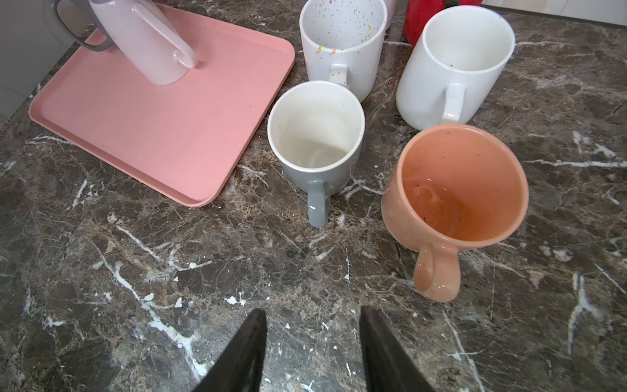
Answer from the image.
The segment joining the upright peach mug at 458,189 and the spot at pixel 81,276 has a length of 17.9 in.
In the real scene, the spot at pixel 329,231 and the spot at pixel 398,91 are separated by 7.2 in, point to point.
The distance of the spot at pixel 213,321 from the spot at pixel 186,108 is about 11.0 in.
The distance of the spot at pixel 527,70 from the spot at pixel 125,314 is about 22.6 in.
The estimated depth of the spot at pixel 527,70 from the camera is 11.3 in.
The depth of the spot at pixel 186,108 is 13.0 in.
